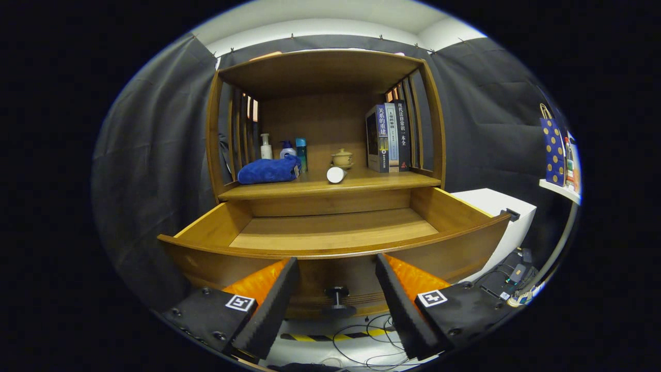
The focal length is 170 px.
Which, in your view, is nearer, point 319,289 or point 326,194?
point 319,289

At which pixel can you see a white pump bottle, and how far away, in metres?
(265, 146), 0.600 metres

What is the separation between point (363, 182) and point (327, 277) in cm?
26.8

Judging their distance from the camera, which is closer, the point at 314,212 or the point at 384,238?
the point at 384,238

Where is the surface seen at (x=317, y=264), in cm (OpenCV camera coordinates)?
(-1.6, 7.5, 14.0)

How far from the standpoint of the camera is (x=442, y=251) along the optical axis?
0.491ft

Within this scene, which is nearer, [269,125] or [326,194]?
[326,194]

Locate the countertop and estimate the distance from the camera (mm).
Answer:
[361, 182], 382 mm

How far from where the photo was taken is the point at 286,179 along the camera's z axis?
439 millimetres

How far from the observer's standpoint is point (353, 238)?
35.3cm

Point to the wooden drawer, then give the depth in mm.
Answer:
(330, 232), 389 mm

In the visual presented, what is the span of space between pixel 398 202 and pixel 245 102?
2.116ft

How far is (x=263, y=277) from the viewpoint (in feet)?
0.333

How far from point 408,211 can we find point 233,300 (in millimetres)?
501

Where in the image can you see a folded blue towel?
(269, 170)

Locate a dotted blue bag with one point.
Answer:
[553, 150]

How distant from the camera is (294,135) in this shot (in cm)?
64.6

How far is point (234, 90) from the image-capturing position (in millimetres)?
369

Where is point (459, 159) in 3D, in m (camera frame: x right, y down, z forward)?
(0.889, -0.272, 0.954)

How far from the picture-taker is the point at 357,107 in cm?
62.6

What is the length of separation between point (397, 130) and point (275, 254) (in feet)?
1.637

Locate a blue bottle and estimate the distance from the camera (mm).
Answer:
(287,150), 606 mm

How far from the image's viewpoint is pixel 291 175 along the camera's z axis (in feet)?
1.503
